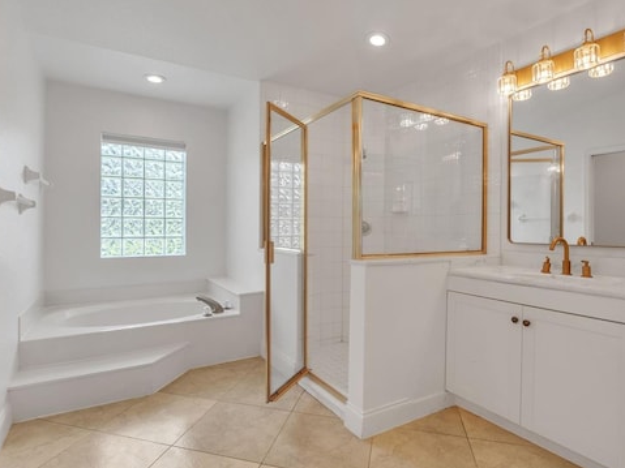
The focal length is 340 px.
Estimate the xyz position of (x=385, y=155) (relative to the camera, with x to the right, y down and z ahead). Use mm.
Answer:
(494, -537, 2368)

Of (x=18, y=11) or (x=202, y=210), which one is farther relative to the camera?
(x=202, y=210)

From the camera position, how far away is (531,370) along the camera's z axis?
1730 mm

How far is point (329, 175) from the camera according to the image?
290 centimetres

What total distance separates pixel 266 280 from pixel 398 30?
5.92 feet

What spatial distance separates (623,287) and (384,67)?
2.10 meters

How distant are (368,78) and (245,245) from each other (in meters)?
1.89

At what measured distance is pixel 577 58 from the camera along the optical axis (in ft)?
6.38

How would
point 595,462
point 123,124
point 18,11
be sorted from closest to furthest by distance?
point 595,462
point 18,11
point 123,124

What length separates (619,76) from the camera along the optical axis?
1876mm

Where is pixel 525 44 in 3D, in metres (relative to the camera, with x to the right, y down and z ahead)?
(1.36, -1.22, 2.26)

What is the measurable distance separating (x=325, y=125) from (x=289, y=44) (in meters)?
0.61

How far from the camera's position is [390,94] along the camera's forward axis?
10.6ft

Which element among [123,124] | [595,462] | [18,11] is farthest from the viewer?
[123,124]

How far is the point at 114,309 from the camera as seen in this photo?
3053mm

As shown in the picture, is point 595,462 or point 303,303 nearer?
point 595,462

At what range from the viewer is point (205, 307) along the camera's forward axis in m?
3.26

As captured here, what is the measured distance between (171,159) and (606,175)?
3.61 metres

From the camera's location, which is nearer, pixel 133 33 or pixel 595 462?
pixel 595 462

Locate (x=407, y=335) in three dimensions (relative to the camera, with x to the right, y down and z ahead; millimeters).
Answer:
(537, 581, 1976)

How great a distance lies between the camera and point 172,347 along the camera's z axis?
2.55 metres

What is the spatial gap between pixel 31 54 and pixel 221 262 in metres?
2.41

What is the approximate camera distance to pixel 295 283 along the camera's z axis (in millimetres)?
2351
